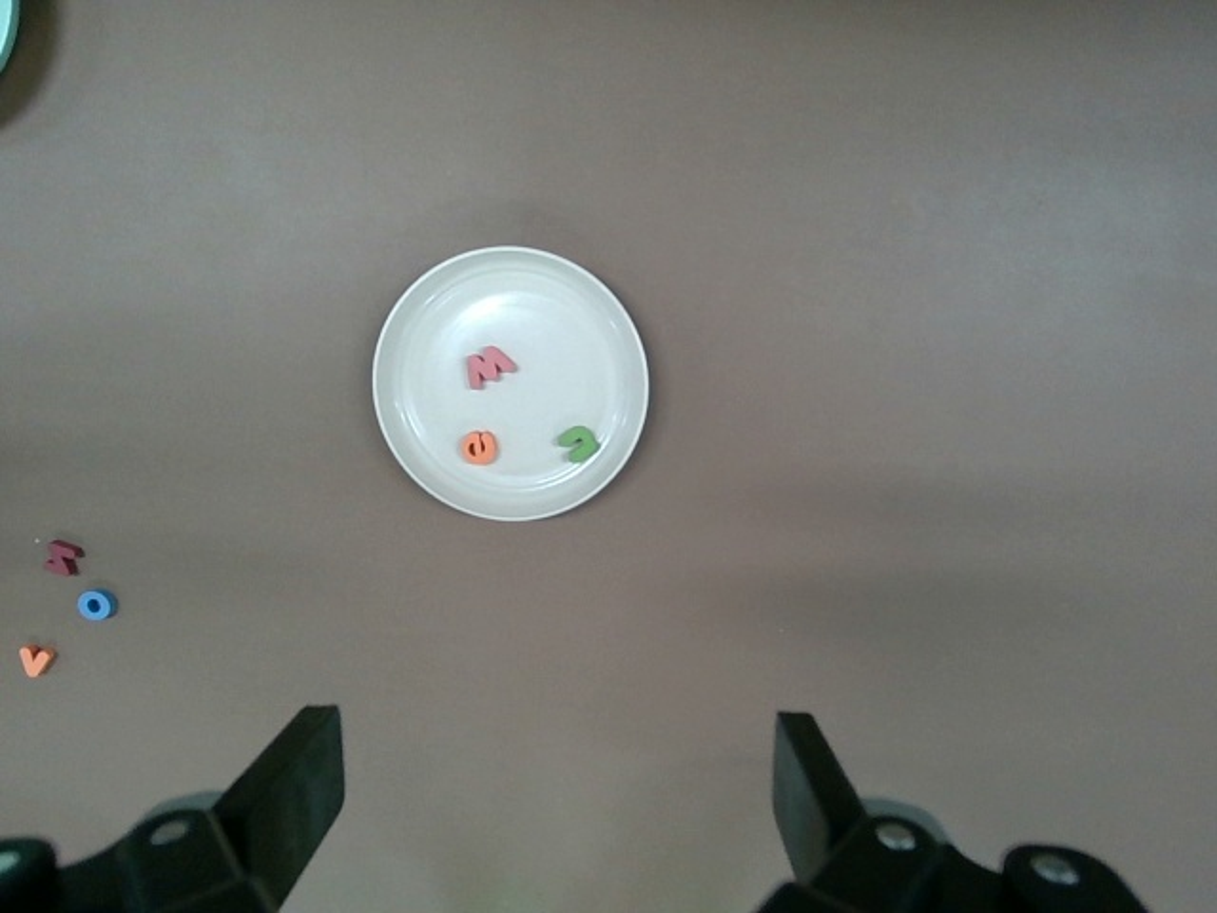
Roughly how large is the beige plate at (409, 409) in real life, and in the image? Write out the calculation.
Physical size ≈ 19.9 cm
Edge pixels: (373, 384), (649, 384)
Size in pixels = 649 − 373 = 276 px
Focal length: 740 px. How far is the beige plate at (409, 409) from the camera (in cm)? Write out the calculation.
Depth = focal length × physical size / size in pixels = 740 × 19.9 / 276 = 53.4 cm
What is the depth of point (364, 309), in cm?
54.5
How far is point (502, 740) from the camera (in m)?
0.614
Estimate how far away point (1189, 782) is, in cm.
62.3
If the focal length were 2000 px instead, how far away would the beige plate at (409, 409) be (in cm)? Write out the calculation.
Depth = focal length × physical size / size in pixels = 2000 × 19.9 / 276 = 144.2 cm
